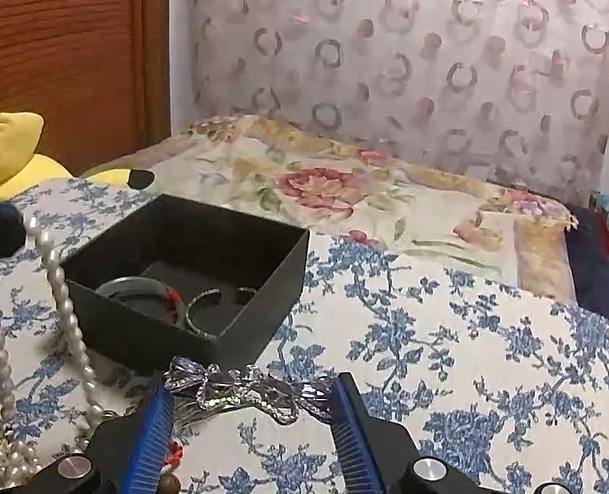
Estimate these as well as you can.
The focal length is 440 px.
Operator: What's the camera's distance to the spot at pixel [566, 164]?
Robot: It's about 72.2in away.
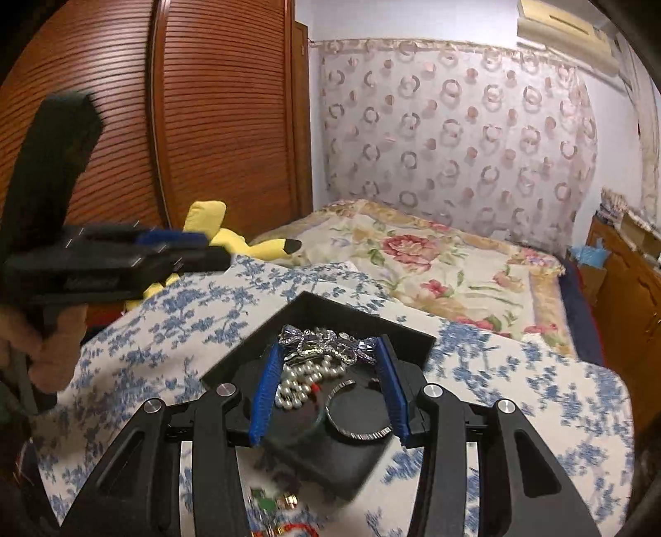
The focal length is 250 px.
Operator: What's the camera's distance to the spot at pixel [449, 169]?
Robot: It's about 64.9in away.
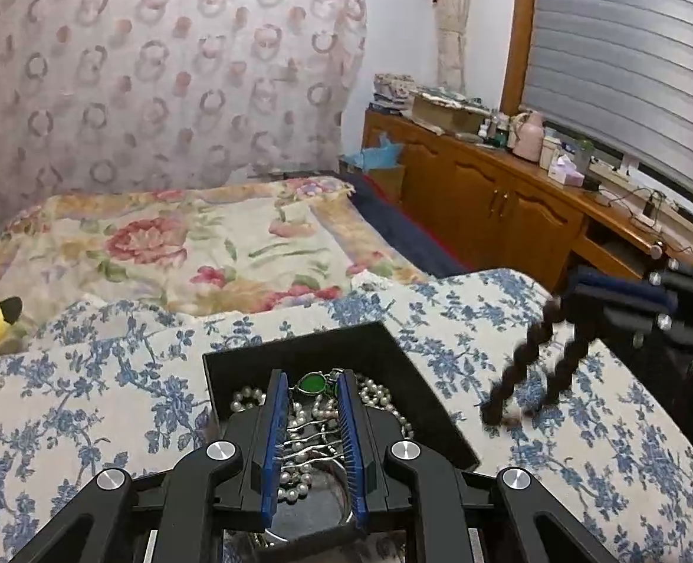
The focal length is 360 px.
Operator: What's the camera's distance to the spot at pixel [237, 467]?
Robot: It's about 2.9in away.
